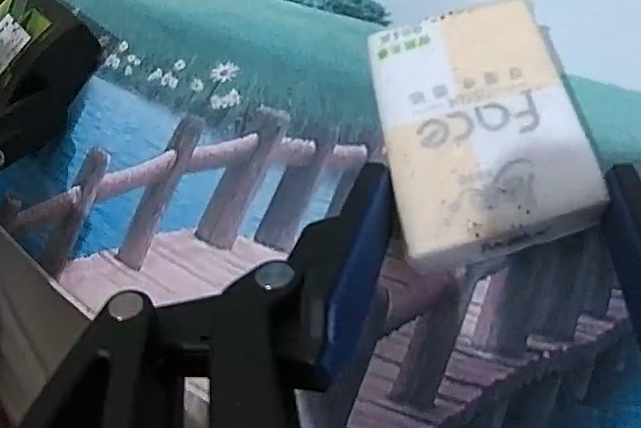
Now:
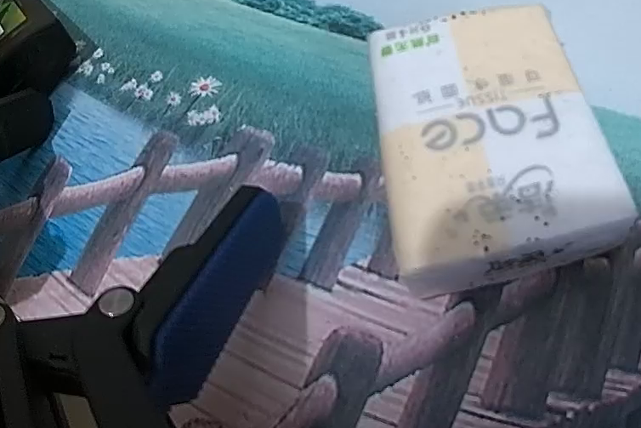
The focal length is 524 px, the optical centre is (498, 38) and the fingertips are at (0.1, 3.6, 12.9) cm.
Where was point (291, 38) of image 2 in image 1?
[299, 21]
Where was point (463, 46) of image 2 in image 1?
[452, 46]
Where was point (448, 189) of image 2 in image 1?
[443, 183]
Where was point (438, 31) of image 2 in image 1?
[428, 32]
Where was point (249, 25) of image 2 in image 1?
[260, 10]
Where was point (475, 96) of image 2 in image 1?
[464, 95]
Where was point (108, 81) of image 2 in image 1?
[135, 72]
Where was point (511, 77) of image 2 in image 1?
[496, 75]
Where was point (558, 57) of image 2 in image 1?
[538, 51]
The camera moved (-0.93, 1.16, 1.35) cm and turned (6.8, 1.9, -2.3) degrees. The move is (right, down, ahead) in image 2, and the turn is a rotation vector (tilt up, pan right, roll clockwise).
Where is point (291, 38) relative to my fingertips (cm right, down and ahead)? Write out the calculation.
In image 1: (299, 21)
Lens distortion: small
Corrected for the turn = (299, 21) rotated by (-6.8, -1.9, 2.3) degrees = (278, 75)
Shift in y = 75 - 38 = 37 px
Pixels from centre = 75 - 38 = 37 px
Depth = (focal length × move down - pixels from centre × move ahead) / shift = (524 × 1.16 - 37 × 1.35) / 37 = (607.84 - 49.95) / 37 = 557.89 / 37 = 15.1 cm
Right of the camera ≈ -6.3 cm
Down from the camera ≈ 0.0 cm
From the fingertips = (right, down, depth) - fingertips = (-6.3, 0.0, 15.1) - (0.1, 3.6, 12.9) = (-6.4, -3.6, 2.2) cm
Would the fingertips close on that exact spot? no
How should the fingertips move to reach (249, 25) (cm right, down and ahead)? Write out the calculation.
In image 1: (260, 10)
Lens distortion: noticeable, but triangulation still works here
Corrected for the turn = (260, 10) rotated by (-6.8, -1.9, 2.3) degrees = (239, 62)
Shift in y = 62 - 25 = 37 px
Pixels from centre = 62 - 38 = 24 px
Depth = (focal length × move down - pixels from centre × move ahead) / shift = (524 × 1.16 - 24 × 1.35) / 37 = (607.84 - 32.4) / 37 = 575.44 / 37 = 15.6 cm
Right of the camera ≈ -8.1 cm
Down from the camera ≈ -0.4 cm
From the fingertips = (right, down, depth) - fingertips = (-8.1, -0.4, 15.6) - (0.1, 3.6, 12.9) = (-8.2, -4.0, 2.7) cm
Would the fingertips close on that exact spot? no
